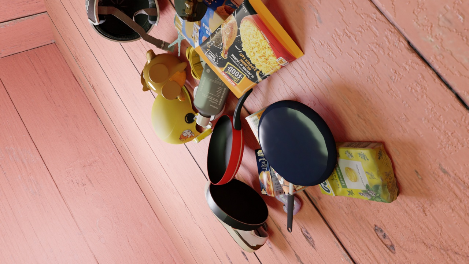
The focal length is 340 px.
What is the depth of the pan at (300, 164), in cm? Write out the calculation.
Edges: (281, 100), (290, 231)
Actual size across the line of sight ≈ 29.8 cm
Size in pixels = √((290 - 281)² + (231 - 100)²) = 131 px
Depth = focal length · actual size / size in pixels = 340 · 29.8 / 131 = 77.3 cm
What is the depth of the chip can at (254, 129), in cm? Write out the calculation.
Edges: (255, 112), (296, 193)
Actual size across the line of sight ≈ 22.3 cm
Size in pixels = √((296 - 255)² + (193 - 112)²) = 91 px
Depth = focal length · actual size / size in pixels = 340 · 22.3 / 91 = 83.3 cm
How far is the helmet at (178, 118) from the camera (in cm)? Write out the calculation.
Edges: (160, 94), (176, 144)
Actual size across the line of sight ≈ 19.5 cm
Size in pixels = √((176 - 160)² + (144 - 94)²) = 52 px
Depth = focal length · actual size / size in pixels = 340 · 19.5 / 52 = 127.5 cm
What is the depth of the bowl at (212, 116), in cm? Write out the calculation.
Edges: (193, 91), (222, 112)
Actual size across the line of sight ≈ 11.0 cm
Size in pixels = √((222 - 193)² + (112 - 91)²) = 36 px
Depth = focal length · actual size / size in pixels = 340 · 11.0 / 36 = 103.9 cm
